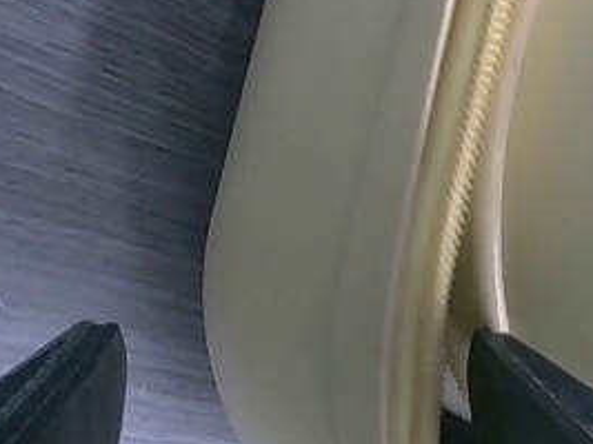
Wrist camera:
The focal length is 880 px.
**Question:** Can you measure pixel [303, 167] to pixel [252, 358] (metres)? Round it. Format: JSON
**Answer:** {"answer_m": 0.04}

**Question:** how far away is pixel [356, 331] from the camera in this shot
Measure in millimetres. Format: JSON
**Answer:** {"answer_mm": 143}

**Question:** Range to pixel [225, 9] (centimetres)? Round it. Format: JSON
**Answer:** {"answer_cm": 24}

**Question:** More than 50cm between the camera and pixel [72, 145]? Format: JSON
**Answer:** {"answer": false}

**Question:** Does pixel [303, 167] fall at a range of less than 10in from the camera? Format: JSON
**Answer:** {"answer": true}

